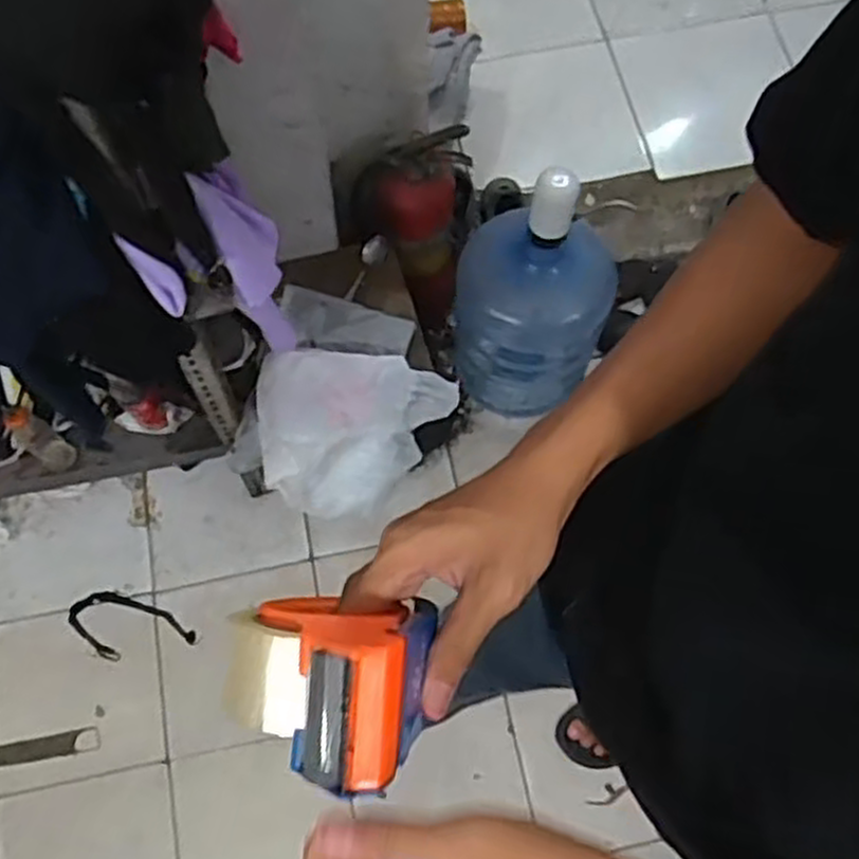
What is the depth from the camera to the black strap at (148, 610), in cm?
155.5
